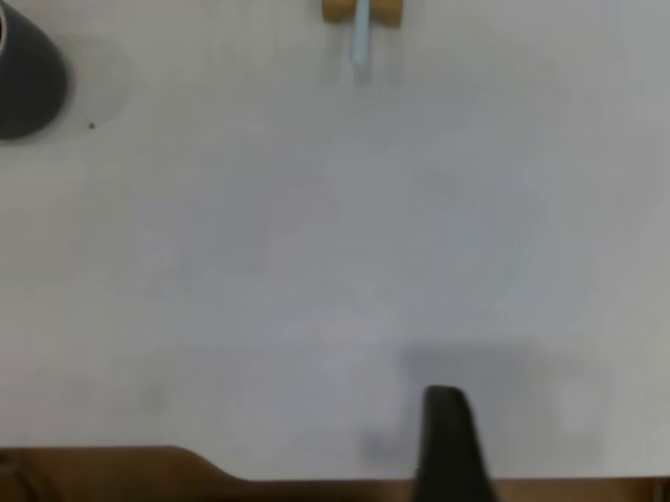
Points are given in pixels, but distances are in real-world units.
1. What's the spatial distance between pixel 164,479 and pixel 214,293? No need to be exact.
approximately 5 inches
2. how far away is pixel 32,126 from the camera in this shot
No need to be exact.
approximately 19 inches
3. Please report the distance between the lens and pixel 164,479. No need to be exact.
approximately 18 inches
4. Please tell me the depth of pixel 182,338 as seen from the camera. No need to be exact.
approximately 19 inches
5. Distance of pixel 266,473 from the lens? No need to be exact.
approximately 18 inches
6. I want to know how far pixel 570,369 is from the camera. No need to be exact.
approximately 18 inches
7. distance from camera to pixel 483,263? No need to be exact.
approximately 19 inches
8. Pixel 214,293 — depth? No need to be exact.
approximately 19 inches
